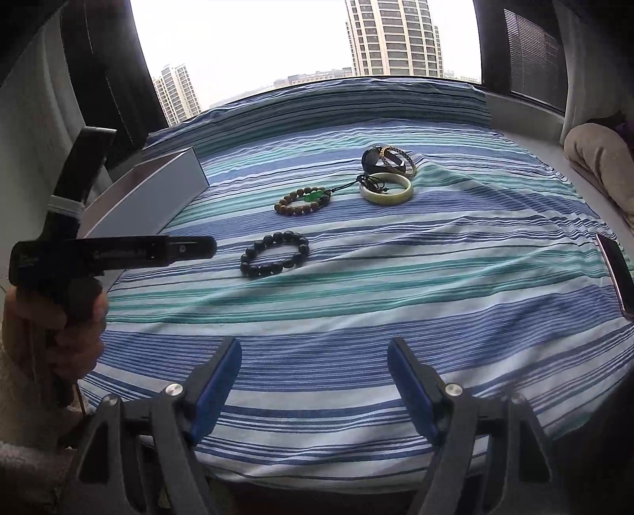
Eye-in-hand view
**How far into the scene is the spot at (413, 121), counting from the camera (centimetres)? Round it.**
55 centimetres

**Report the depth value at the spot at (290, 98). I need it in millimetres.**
567 millimetres

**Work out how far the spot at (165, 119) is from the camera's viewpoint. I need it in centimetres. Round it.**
71 centimetres

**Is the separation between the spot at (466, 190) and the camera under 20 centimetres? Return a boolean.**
false

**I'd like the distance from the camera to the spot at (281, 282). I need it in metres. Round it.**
0.24 metres

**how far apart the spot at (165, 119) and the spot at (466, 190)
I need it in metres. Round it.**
1.06 metres

